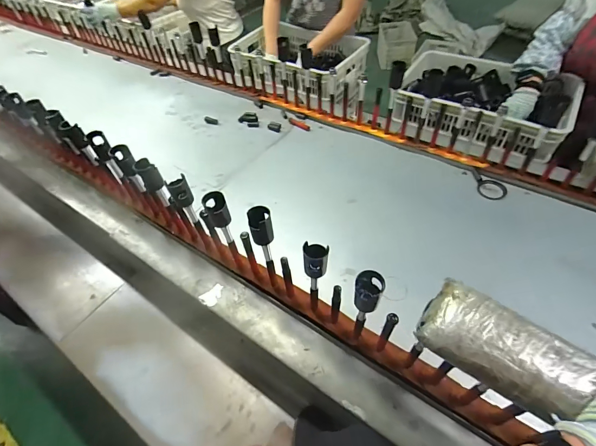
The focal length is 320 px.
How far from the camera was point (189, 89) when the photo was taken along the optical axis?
1.591m

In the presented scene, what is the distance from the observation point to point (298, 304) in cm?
72.1

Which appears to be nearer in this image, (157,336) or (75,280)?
(157,336)

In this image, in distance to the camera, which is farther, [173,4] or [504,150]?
[173,4]

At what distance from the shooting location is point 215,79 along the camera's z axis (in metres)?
1.541

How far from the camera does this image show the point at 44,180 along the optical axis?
1.152m

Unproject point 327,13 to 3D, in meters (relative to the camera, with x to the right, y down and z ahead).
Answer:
(0.145, -1.031, 1.591)

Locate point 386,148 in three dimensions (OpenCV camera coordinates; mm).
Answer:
(335, -284, 1234)

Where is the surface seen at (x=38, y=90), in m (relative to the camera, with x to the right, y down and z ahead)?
(-1.318, -0.675, 1.643)

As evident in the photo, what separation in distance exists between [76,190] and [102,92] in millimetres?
795

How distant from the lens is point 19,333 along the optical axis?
1.881 meters

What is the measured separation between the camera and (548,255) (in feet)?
3.166

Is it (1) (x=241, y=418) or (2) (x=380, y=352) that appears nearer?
(2) (x=380, y=352)

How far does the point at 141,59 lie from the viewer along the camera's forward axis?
5.825ft

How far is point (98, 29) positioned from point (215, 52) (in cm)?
96.3

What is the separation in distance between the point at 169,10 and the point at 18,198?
57.64 inches

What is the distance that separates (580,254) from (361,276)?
2.566ft

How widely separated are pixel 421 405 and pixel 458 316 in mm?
316

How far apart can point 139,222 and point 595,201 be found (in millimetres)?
1440

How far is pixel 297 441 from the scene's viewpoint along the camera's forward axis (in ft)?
2.371

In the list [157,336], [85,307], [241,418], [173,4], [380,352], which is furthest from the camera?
[173,4]

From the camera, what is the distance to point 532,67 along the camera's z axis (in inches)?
49.70

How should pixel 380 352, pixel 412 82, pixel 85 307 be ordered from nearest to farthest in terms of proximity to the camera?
pixel 380 352 → pixel 85 307 → pixel 412 82
